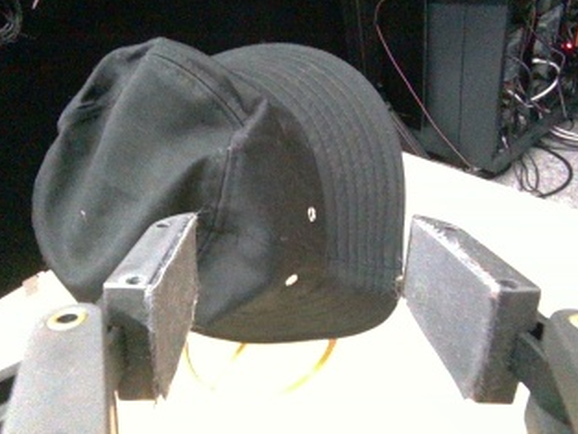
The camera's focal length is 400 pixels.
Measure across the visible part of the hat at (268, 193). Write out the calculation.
True span ≈ 26.1 cm
Endpoints: (36, 183), (403, 199)
Apparent span = √((403 − 36)² + (199 − 183)²) = 367 px
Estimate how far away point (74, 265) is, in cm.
25.2
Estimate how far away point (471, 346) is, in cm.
7.5
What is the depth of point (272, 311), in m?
0.267
